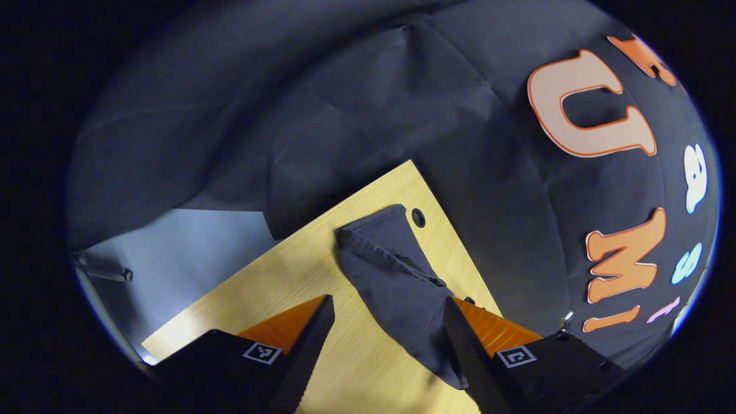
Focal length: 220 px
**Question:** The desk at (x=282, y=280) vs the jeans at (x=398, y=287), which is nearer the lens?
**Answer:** the desk

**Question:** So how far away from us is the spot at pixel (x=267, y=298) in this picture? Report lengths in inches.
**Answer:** 10 inches

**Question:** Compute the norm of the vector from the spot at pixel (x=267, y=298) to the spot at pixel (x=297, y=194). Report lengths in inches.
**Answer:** 26 inches

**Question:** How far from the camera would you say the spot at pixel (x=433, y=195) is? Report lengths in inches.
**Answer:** 30 inches

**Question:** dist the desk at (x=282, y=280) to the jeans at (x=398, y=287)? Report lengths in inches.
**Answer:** 10 inches

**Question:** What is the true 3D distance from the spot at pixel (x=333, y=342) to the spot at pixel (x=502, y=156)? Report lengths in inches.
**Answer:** 26 inches

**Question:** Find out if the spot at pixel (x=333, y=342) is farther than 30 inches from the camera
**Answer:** no

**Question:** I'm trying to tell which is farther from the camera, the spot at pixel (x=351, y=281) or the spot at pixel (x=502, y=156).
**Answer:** the spot at pixel (x=502, y=156)

